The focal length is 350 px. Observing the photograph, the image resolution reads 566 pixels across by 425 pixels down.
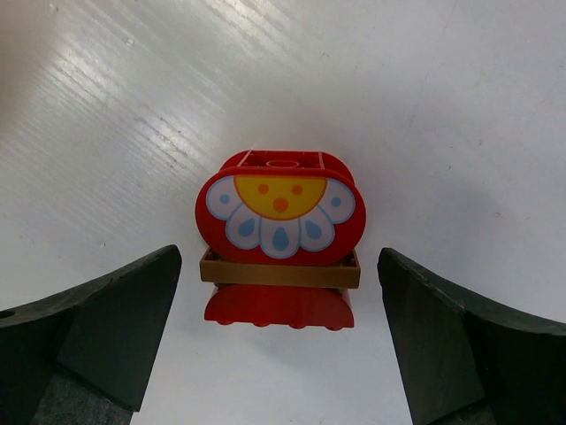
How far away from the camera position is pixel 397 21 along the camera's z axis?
0.13 meters

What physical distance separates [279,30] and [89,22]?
0.07 meters

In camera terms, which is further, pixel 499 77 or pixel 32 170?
pixel 32 170

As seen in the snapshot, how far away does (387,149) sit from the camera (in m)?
0.15

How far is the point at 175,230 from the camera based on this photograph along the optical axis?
6.52 inches

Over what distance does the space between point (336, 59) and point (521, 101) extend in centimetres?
7.6

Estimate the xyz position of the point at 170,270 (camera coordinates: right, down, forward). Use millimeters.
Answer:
(-48, 24, 139)

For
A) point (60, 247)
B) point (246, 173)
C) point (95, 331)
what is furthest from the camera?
point (60, 247)

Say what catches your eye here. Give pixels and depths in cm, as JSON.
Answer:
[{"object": "red flower-faced lego", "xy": [279, 212], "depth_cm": 12.3}, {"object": "table", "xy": [442, 106], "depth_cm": 14.0}]

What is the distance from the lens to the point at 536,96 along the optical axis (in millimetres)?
137

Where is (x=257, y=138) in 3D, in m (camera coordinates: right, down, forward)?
(-0.014, -0.031, 0.148)

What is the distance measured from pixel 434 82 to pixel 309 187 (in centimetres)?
6.9

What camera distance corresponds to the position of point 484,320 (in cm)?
7.2

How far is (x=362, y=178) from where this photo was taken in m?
0.15

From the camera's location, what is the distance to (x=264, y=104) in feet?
0.47

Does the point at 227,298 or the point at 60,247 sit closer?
the point at 227,298

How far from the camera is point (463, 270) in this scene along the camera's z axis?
0.546ft

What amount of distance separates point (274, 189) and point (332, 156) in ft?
0.13
